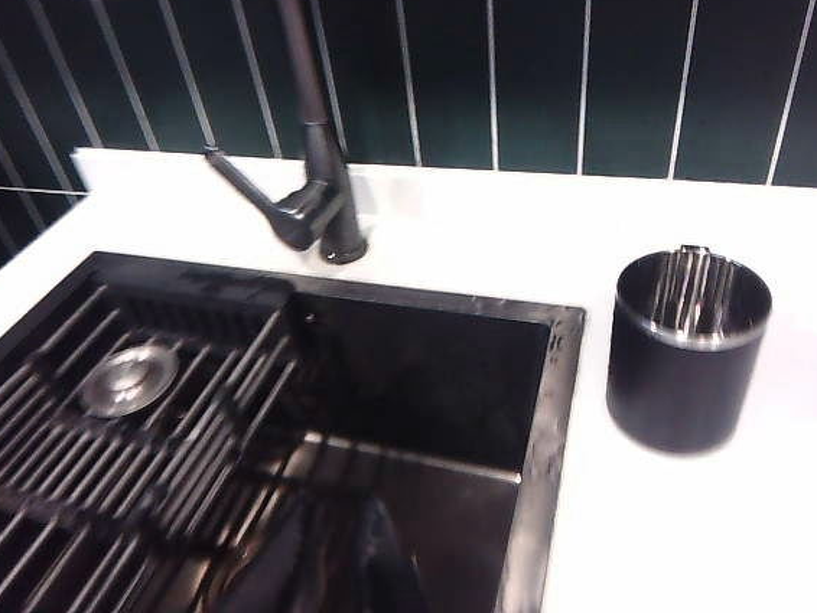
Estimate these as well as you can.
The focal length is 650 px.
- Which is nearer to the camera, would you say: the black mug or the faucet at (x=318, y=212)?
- The black mug.
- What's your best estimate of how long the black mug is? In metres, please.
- 0.131m.
